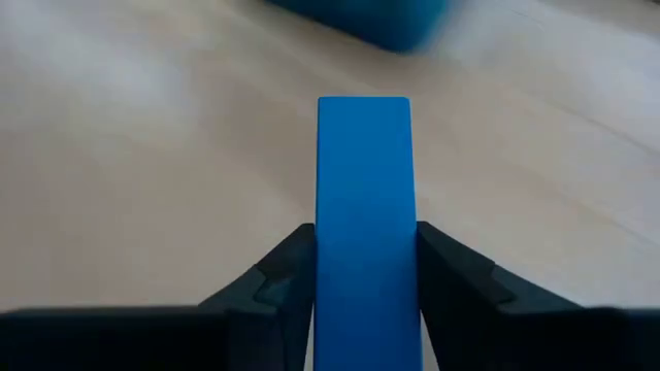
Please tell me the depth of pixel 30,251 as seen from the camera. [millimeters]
Looks like 226 mm.
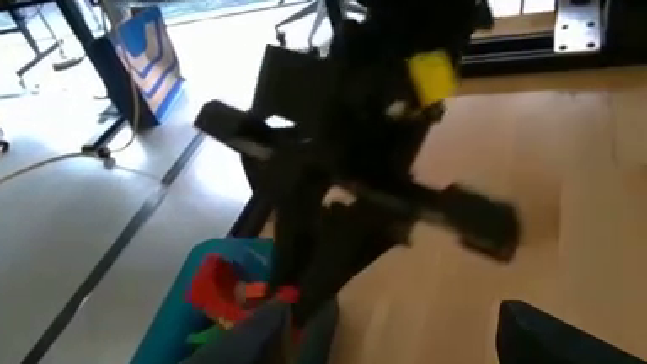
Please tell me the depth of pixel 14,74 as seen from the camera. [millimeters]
Looks like 4025 mm.
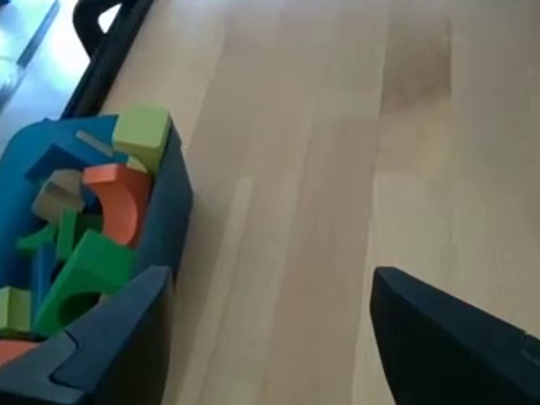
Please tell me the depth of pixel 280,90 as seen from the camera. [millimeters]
Looks like 426 mm.
